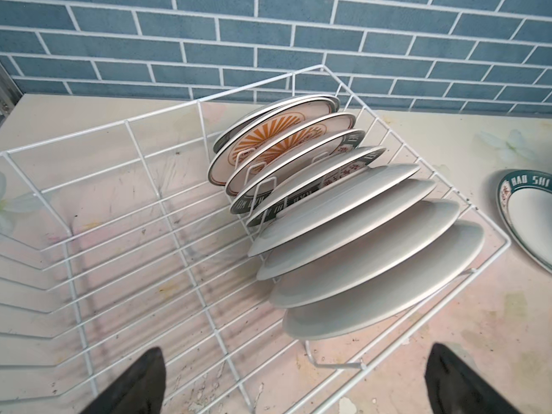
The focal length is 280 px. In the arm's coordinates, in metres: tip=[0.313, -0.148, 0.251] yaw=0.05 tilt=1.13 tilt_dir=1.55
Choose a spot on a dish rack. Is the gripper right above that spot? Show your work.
Dish rack: at (91, 261)
Spot straight below the gripper: (252, 406)
Gap right in the picture ≈ -0.203 m
Gap up in the picture ≈ 0.134 m
Picture right, in the arm's axes = (cos(yaw), sin(yaw)) = (cos(0.05), sin(0.05)) = (0.999, 0.050)
Picture up, in the arm's axes = (-sin(yaw), cos(yaw)) = (-0.050, 0.999)
Move = gap right · picture right + gap up · picture up = -0.203 · (0.999, 0.050) + 0.134 · (-0.050, 0.999) = (-0.209, 0.124) m
Goal = tip + move = (0.313, -0.148) + (-0.209, 0.124) = (0.104, -0.024) m
Length of the move = √((-0.209)² + 0.124²) = 0.243 m
Lined up (within 0.02 m)? 0.243 ≥ 0.02, so no
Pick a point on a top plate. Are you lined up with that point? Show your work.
Top plate: at (233, 130)
Spot straight below the gripper: (252, 406)
Gap right in the picture ≈ -0.048 m
Gap up in the picture ≈ 0.231 m
Picture right, in the arm's axes = (cos(yaw), sin(yaw)) = (cos(0.05), sin(0.05)) = (0.999, 0.050)
Picture up, in the arm's axes = (-sin(yaw), cos(yaw)) = (-0.050, 0.999)
Move = gap right · picture right + gap up · picture up = -0.048 · (0.999, 0.050) + 0.231 · (-0.050, 0.999) = (-0.060, 0.228) m
Goal = tip + move = (0.313, -0.148) + (-0.060, 0.228) = (0.253, 0.080) m
Length of the move = √((-0.060)² + 0.228²) = 0.236 m
Lined up (within 0.02 m)? 0.236 ≥ 0.02, so no
